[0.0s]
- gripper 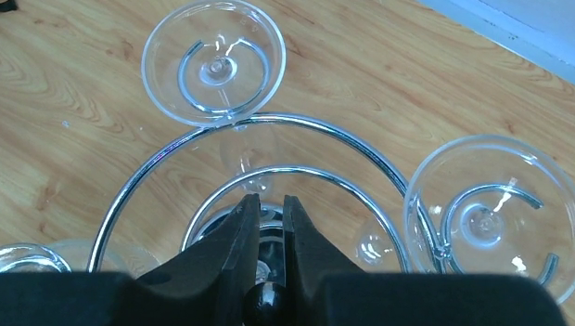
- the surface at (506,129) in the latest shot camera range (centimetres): 44.0
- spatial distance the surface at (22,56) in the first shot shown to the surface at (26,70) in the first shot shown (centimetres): 1.9
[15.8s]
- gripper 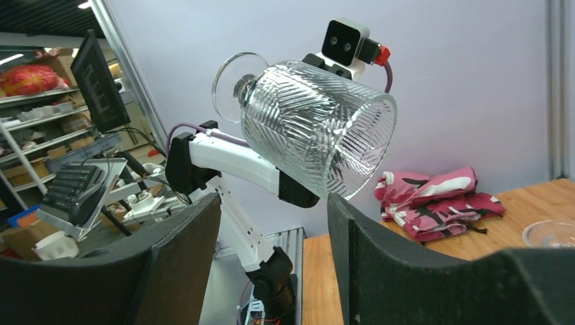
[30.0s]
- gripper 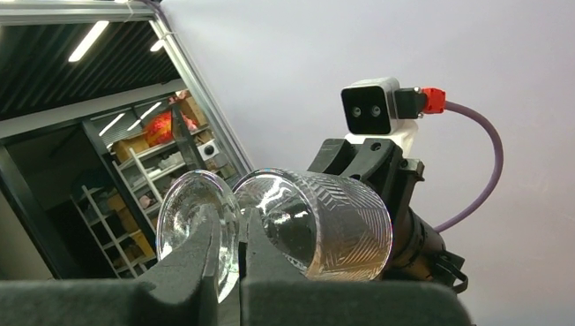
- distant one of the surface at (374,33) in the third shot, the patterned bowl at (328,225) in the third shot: surface at (374,33) in the third shot
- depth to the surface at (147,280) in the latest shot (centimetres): 7.4
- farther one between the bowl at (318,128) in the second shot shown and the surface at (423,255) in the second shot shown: bowl at (318,128) in the second shot shown
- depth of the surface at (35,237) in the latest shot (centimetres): 370.1
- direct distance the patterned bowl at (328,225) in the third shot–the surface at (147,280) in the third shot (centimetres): 10.8
